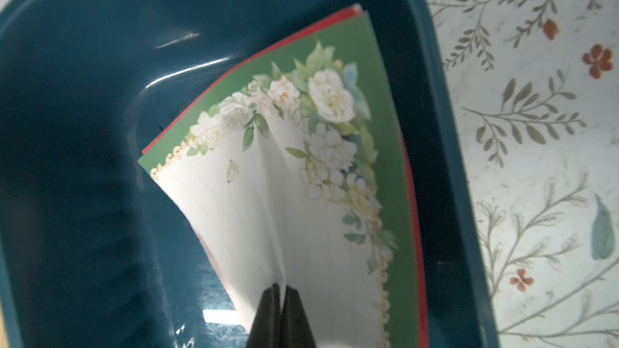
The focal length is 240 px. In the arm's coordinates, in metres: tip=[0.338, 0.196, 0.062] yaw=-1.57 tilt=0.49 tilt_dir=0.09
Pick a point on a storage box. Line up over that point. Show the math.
Storage box: pixel (60, 177)
Going straight down, the gripper lands at: (288, 259)
Error right in the picture ≈ -0.101 m
Error up in the picture ≈ 0.045 m
Picture right, in the arm's axes = (cos(yaw), sin(yaw)) = (cos(-1.57), sin(-1.57)) = (0.001, -1.000)
Picture up, in the arm's axes = (-sin(yaw), cos(yaw)) = (1.000, 0.001)
Move = error right × picture right + error up × picture up = -0.101 × (0.001, -1.000) + 0.045 × (1.000, 0.001) = (0.045, 0.101) m
Goal = tip + move = (0.338, 0.196) + (0.045, 0.101) = (0.383, 0.297) m
Length of the move = √(0.045² + 0.101²) = 0.111 m
Already lined up (within 0.02 m)? 0.111 ≥ 0.02, so no
